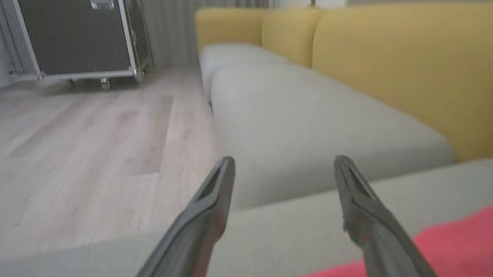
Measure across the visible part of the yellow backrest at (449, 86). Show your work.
Actual size ≈ 42.3 cm
Endpoints: (449, 3), (450, 142)
Size in pixels = √((450 − 449)² + (142 − 3)²) = 139 px
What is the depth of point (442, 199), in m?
0.382
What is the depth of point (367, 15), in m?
1.085
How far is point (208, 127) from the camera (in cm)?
154.5
